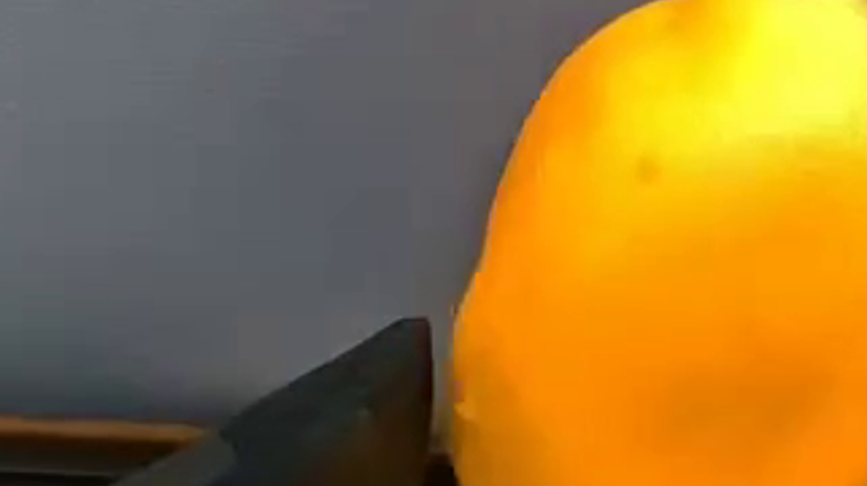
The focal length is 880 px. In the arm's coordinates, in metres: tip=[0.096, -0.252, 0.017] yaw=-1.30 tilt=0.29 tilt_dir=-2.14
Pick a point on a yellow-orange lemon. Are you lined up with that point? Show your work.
Yellow-orange lemon: pixel (703, 276)
Going straight down, the gripper lands at: (628, 358)
Offset right in the picture ~ 0.000 m
Offset up in the picture ~ 0.028 m
Picture right, in the arm's axes = (cos(yaw), sin(yaw)) = (cos(-1.30), sin(-1.30)) = (0.267, -0.964)
Picture up, in the arm's axes = (-sin(yaw), cos(yaw)) = (0.964, 0.267)
Move = offset right * picture right + offset up * picture up = 0.000 * (0.267, -0.964) + 0.028 * (0.964, 0.267) = (0.027, 0.007) m
Target = tip + move = (0.096, -0.252) + (0.027, 0.007) = (0.123, -0.245) m
Distance to move = sqrt(0.027**2 + 0.007**2) = 0.028 m
Lined up (within 0.02 m)? 0.028 >= 0.02, so no
